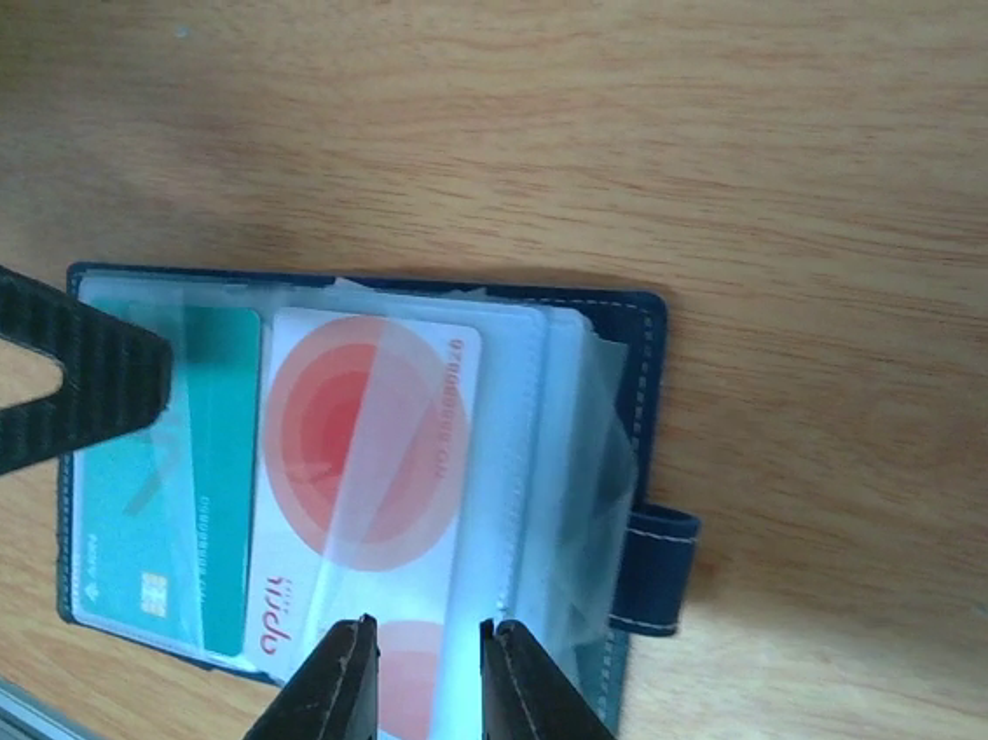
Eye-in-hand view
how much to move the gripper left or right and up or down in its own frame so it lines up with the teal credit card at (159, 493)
left: 0.069 metres / down: 0.022 metres
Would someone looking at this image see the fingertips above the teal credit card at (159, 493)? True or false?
false
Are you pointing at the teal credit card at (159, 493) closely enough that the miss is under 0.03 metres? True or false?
false
